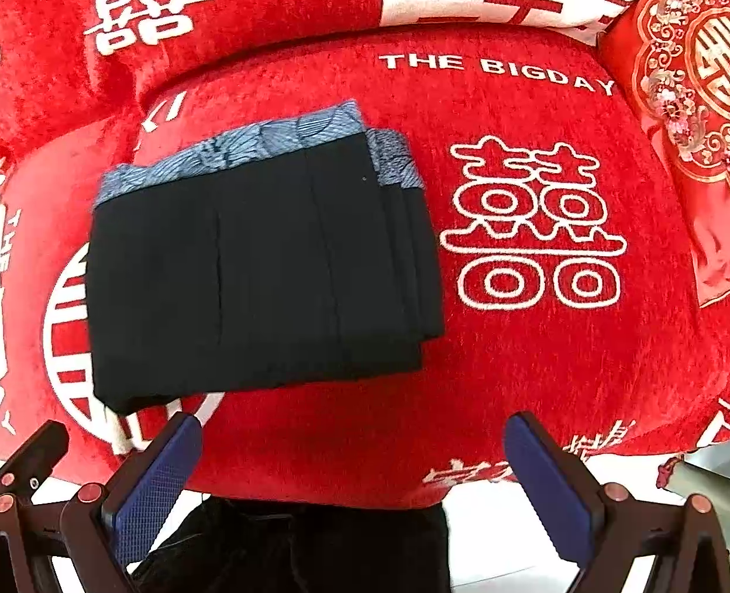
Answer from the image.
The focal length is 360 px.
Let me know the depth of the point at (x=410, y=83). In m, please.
Depth: 0.322 m.
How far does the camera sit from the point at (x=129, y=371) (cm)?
Roughly 21.1 cm.
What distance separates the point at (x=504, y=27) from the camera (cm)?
It's about 33.7 cm away.
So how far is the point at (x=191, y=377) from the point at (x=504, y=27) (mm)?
Best guess: 510 mm.
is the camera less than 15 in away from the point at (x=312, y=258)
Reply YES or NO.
YES
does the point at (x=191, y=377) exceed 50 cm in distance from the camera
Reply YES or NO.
NO
